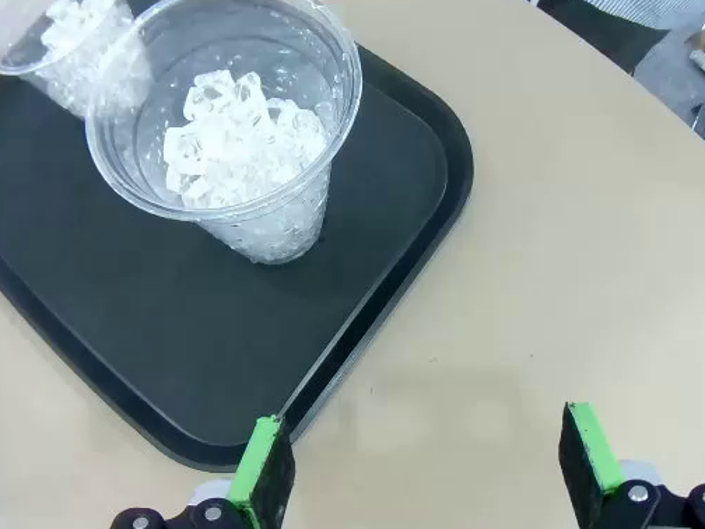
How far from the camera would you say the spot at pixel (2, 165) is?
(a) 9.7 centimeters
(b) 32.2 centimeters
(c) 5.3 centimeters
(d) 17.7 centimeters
b

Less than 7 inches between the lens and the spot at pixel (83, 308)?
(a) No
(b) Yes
a

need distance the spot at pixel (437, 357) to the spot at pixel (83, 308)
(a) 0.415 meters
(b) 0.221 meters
b

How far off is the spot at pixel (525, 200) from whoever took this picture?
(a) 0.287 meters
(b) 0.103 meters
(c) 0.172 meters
a

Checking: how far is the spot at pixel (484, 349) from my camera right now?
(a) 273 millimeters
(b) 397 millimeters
a

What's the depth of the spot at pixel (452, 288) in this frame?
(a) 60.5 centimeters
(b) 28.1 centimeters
b

